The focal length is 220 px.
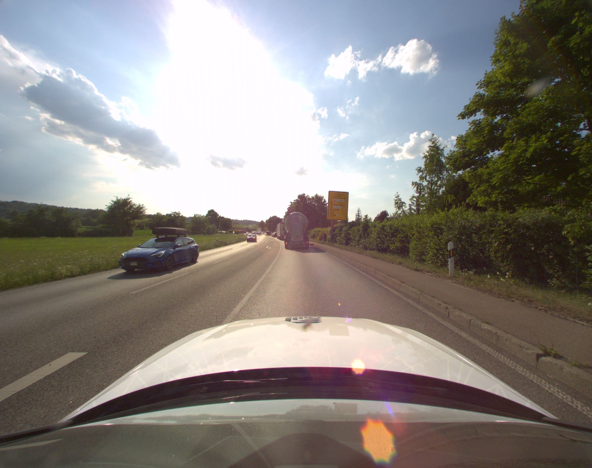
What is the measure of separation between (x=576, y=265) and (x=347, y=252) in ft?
40.4

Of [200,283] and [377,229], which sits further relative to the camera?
[377,229]

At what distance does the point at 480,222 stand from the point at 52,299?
1162 centimetres

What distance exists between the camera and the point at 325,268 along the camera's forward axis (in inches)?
383

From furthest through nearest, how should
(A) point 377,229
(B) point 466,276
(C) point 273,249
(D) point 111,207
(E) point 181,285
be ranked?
(D) point 111,207 → (C) point 273,249 → (A) point 377,229 → (E) point 181,285 → (B) point 466,276

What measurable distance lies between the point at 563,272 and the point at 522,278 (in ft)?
2.35

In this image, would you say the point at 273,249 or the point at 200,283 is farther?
the point at 273,249

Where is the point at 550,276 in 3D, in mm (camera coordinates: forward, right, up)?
(5078, 5733, -983)

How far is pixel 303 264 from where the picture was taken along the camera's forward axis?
1119 cm

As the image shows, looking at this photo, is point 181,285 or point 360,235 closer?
point 181,285

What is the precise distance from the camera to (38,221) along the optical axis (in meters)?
34.6

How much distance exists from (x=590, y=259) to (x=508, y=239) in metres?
1.72

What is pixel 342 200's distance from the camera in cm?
2739

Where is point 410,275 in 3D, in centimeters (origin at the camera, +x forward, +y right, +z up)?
(709, 354, -136)

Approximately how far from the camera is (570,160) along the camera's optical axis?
6277mm

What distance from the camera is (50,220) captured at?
116 feet

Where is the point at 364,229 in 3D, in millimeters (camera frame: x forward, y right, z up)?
(18273, 5293, 240)

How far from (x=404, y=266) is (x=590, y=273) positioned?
16.6 ft

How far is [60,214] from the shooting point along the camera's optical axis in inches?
1487

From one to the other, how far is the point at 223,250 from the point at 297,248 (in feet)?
24.4

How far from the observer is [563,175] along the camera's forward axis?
6806mm

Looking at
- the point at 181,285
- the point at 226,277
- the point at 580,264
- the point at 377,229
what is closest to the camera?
the point at 580,264

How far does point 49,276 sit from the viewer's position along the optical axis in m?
7.92
